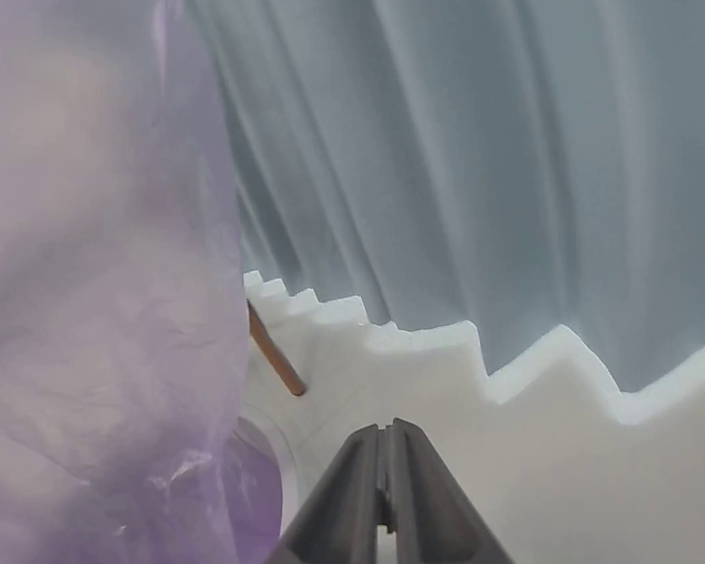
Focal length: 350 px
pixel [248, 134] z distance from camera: 0.606 meters
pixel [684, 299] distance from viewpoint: 0.241 meters
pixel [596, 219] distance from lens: 0.286 meters
